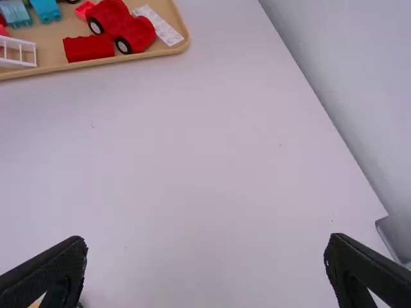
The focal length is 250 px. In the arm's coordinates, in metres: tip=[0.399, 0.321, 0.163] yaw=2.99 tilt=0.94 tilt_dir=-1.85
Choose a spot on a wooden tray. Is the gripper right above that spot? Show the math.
Wooden tray: at (177, 22)
Spot straight below the gripper: (176, 272)
Offset right in the image ≈ -0.022 m
Offset up in the image ≈ 0.387 m
Image right, in the arm's axes = (cos(yaw), sin(yaw)) = (cos(2.99), sin(2.99)) = (-0.989, 0.151)
Image up, in the arm's axes = (-sin(yaw), cos(yaw)) = (-0.151, -0.989)
Move = offset right × image right + offset up × image up = -0.022 × (-0.989, 0.151) + 0.387 × (-0.151, -0.989) = (-0.037, -0.386) m
Goal = tip + move = (0.399, 0.321) + (-0.037, -0.386) = (0.362, -0.065) m
Length of the move = √((-0.037)² + (-0.386)²) = 0.388 m
Lined up (within 0.02 m)? 0.388 ≥ 0.02, so no
